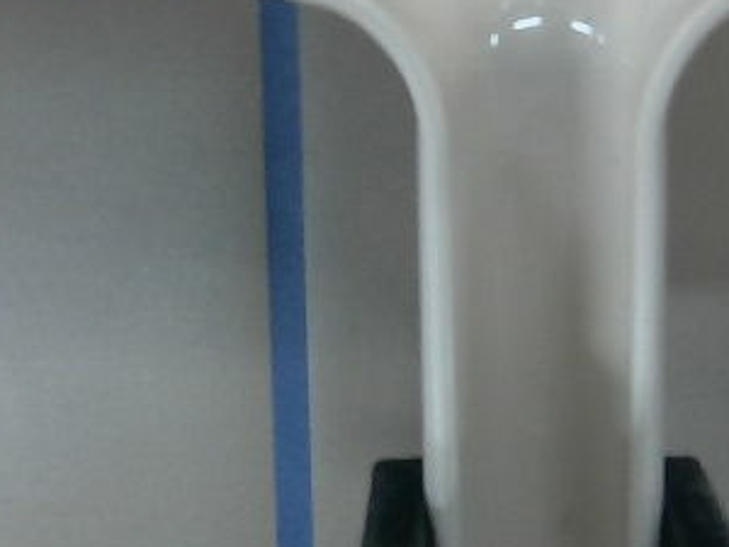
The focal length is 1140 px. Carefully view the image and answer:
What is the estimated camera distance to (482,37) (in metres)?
0.149

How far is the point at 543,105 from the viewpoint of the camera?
0.149 m

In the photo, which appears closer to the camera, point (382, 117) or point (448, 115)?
point (448, 115)

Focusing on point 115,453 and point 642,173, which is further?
point 115,453

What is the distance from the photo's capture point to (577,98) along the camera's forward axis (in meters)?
0.149

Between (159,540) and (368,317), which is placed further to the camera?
(159,540)

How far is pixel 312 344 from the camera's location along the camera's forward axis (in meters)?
0.285

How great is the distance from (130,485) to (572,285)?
18.4 cm

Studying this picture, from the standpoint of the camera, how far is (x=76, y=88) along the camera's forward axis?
29.3 cm

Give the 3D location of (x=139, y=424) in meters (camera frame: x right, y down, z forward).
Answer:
(-0.057, 0.039, 0.299)

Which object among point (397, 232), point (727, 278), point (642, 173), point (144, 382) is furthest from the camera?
point (144, 382)

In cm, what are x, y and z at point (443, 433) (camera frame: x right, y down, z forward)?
(1.0, 2.1, 14.9)

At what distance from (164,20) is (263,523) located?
0.422 ft

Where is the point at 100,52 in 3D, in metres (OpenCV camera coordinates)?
(-0.066, -0.056, 0.290)

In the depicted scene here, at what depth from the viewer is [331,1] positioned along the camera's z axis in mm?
145

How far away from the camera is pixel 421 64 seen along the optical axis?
0.145 meters

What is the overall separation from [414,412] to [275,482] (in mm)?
41

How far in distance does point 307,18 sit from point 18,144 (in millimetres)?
83

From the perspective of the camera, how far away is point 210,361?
29.2 centimetres

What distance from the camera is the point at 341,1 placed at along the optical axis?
14.5cm

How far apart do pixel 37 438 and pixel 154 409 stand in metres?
0.034

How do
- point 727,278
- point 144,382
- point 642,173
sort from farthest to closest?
point 144,382
point 727,278
point 642,173

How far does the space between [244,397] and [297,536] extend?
3.8cm
